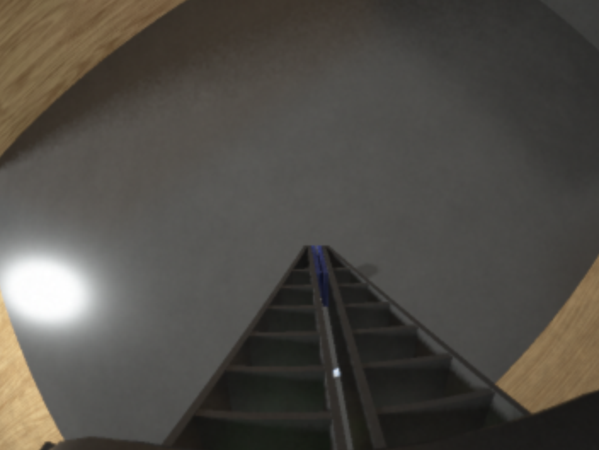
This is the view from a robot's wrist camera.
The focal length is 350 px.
Determine the additional camera distance of pixel [119, 106] over pixel [285, 241].
A. 9cm
B. 19cm
A
Is pixel [136, 287] nearer to the camera than pixel [513, 324], or the other way round?
A. pixel [136, 287]
B. pixel [513, 324]
B
Please report the distance between the lens and pixel [480, 338].
A. 58cm
B. 40cm
B
Judging from the image, how far is pixel [285, 241] from pixel [513, 324]?
A. 68cm
B. 16cm
C. 33cm
D. 142cm
C
how far between pixel [136, 287] and pixel [557, 113]
A. 49cm
B. 72cm
B
